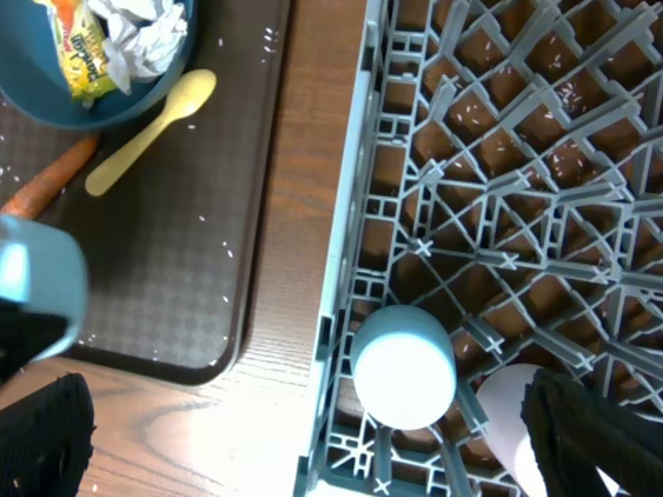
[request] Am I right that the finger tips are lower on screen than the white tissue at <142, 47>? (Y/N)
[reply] Y
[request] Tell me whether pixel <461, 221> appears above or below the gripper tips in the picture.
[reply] above
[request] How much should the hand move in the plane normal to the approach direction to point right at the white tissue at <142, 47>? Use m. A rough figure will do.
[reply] left 0.13 m, then up 0.07 m
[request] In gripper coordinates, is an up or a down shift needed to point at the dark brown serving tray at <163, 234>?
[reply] down
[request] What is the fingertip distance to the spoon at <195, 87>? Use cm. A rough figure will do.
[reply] about 36 cm
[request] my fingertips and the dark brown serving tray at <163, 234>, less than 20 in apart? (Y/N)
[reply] Y
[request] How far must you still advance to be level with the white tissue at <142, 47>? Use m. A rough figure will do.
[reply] about 0.33 m
